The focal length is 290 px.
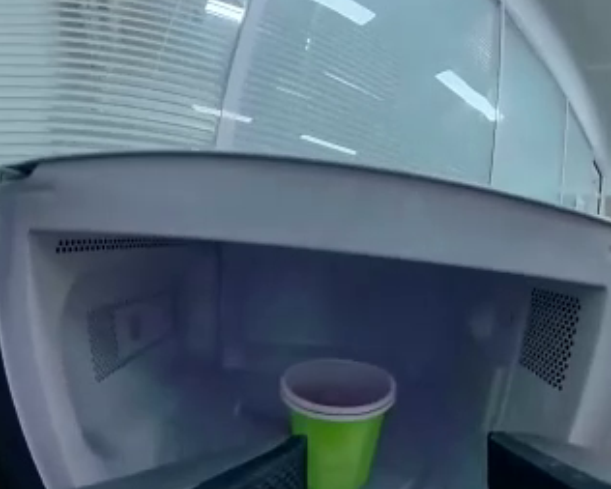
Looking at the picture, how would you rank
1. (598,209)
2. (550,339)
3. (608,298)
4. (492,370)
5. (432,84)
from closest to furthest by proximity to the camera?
(608,298), (550,339), (492,370), (432,84), (598,209)

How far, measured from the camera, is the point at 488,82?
3.688 ft

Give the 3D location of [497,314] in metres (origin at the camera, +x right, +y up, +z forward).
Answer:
(0.151, -0.053, 0.193)

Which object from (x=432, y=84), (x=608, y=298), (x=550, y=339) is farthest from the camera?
(x=432, y=84)

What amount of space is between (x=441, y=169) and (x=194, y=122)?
82.0 cm

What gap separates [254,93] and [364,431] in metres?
0.739

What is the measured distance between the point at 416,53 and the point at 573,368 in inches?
44.42

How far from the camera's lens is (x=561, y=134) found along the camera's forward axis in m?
1.604

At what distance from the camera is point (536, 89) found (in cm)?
137.8

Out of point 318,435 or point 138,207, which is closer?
point 138,207

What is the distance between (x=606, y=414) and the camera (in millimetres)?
89

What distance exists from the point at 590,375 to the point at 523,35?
209.9 centimetres

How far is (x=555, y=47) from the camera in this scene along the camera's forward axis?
5.033 feet

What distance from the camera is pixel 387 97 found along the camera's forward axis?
87.5 cm

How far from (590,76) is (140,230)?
12.774 feet

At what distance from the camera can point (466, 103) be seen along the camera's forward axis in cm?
105.8

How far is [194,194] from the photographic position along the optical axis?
4.49 inches

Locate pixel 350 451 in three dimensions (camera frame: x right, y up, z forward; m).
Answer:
(0.022, -0.130, 0.155)

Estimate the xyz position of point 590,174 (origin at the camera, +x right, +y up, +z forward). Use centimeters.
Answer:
(276.5, 86.6, 205.1)

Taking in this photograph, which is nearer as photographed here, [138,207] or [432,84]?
[138,207]

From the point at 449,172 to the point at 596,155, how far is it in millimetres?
2784

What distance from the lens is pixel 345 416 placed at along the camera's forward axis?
0.491 feet

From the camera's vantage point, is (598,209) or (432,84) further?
(598,209)
